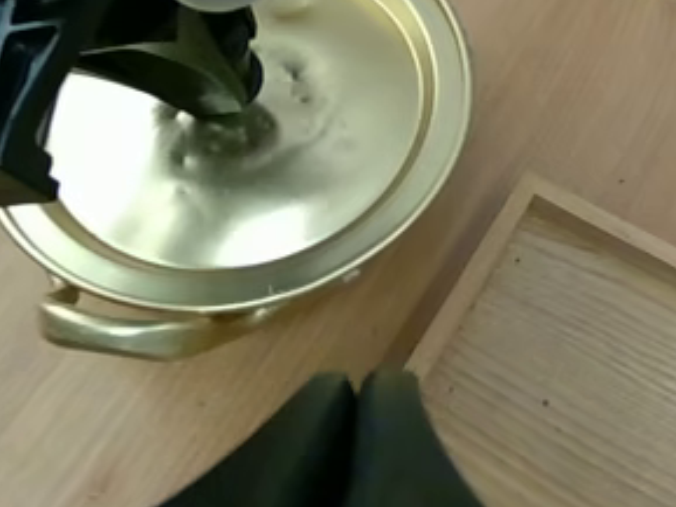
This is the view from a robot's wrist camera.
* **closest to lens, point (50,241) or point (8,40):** point (8,40)
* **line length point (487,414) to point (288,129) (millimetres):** 127
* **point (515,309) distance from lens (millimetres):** 353
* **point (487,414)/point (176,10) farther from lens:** point (487,414)
